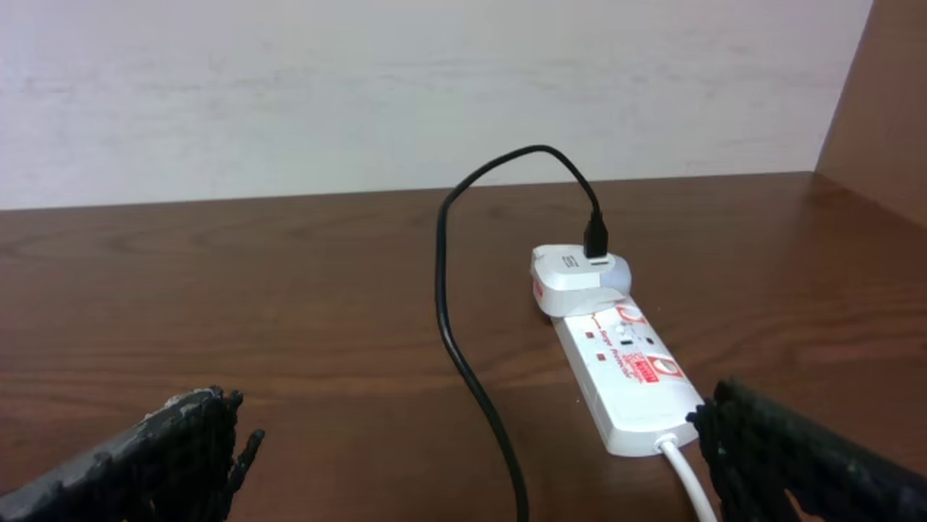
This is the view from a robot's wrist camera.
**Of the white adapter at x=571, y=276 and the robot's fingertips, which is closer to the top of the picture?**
The white adapter at x=571, y=276.

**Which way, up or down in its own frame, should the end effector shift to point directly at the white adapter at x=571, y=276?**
Down.

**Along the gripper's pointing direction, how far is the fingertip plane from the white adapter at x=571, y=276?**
0.231 metres.

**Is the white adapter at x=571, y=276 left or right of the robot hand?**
Right.

